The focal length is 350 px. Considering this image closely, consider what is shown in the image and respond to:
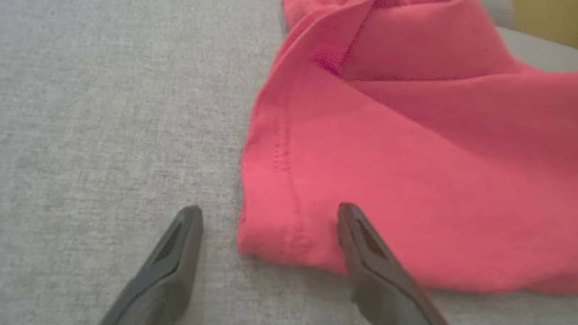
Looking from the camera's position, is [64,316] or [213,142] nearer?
[64,316]

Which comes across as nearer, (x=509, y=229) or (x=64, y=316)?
(x=64, y=316)

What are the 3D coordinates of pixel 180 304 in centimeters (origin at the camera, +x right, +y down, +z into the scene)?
(-2.5, 3.3, 7.7)

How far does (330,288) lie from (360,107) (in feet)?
0.25

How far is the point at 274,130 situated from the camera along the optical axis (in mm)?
128

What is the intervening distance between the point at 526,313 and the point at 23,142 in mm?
177

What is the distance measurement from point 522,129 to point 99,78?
6.69 inches

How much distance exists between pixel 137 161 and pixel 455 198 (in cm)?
11.2

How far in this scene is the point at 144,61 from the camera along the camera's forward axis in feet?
0.48

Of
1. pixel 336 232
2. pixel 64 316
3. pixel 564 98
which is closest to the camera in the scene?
pixel 64 316

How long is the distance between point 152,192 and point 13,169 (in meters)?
0.04

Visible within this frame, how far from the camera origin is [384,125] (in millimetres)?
142

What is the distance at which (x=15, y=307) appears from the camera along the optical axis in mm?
77

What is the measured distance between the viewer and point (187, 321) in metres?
0.09

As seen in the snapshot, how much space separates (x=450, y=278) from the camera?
0.11 metres

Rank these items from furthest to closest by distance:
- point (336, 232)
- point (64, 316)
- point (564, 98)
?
1. point (564, 98)
2. point (336, 232)
3. point (64, 316)

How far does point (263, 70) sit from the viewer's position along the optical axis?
0.16 meters

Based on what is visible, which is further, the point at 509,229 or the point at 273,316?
the point at 509,229

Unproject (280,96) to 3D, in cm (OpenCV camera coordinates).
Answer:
(-0.3, -2.6, 13.6)

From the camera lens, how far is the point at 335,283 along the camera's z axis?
0.341ft

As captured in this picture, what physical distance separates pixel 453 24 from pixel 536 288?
99mm

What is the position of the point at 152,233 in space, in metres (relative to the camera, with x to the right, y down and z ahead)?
(-0.040, 0.021, 0.098)

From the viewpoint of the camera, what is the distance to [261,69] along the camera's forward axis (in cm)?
16.2
